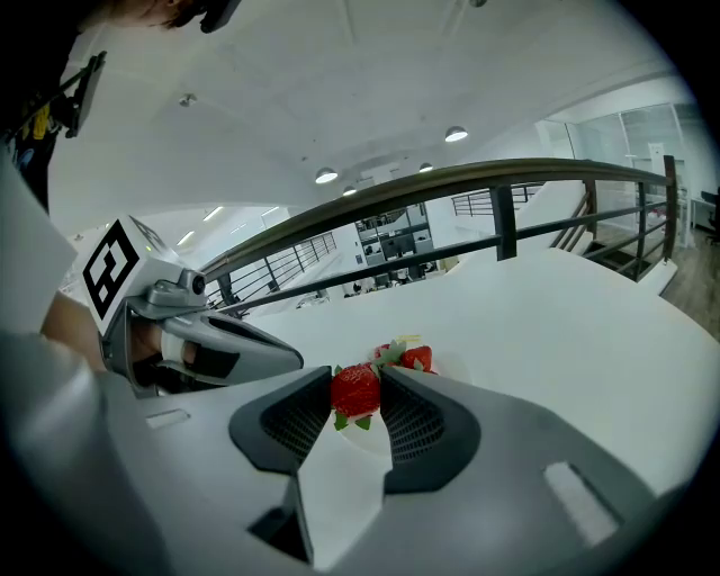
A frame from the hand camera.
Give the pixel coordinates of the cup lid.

no cup lid in view

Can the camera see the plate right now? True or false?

true

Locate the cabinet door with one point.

no cabinet door visible

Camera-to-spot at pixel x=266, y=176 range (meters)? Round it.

3.3 m

